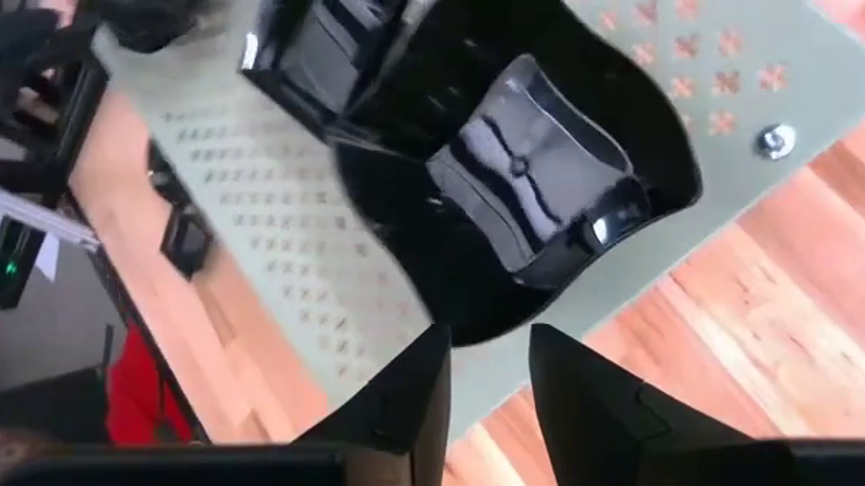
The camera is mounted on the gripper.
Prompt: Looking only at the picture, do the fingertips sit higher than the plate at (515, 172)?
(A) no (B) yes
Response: A

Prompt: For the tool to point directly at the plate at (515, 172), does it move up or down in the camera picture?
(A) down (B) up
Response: B

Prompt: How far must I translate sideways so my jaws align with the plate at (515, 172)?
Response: right: 1.1 centimetres

